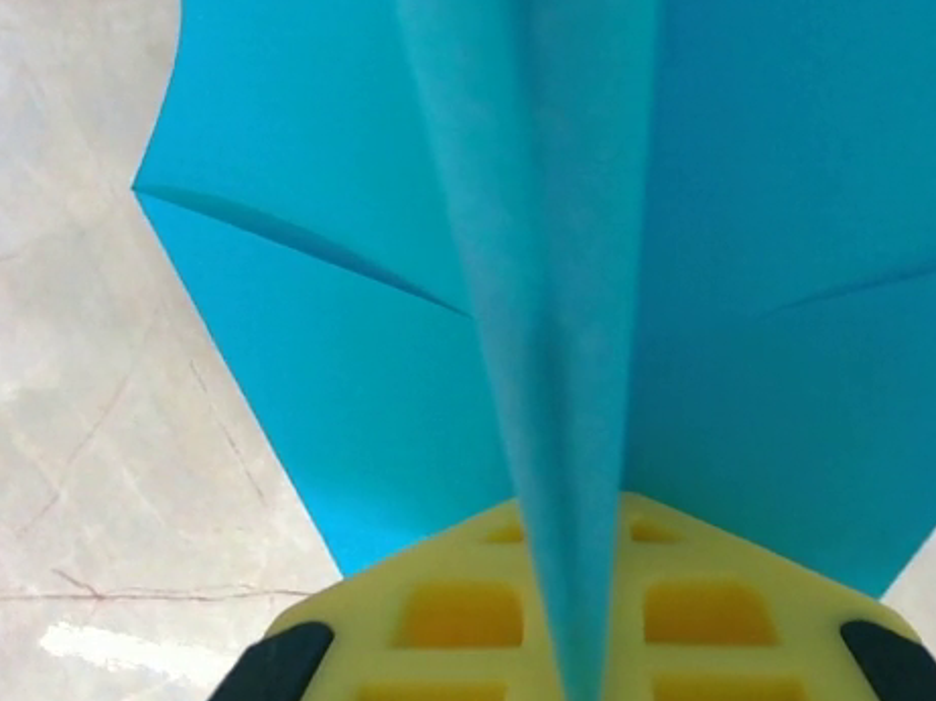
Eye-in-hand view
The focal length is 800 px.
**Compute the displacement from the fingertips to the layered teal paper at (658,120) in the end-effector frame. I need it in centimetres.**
right 0.9 cm / up 4.3 cm / forward 2.2 cm

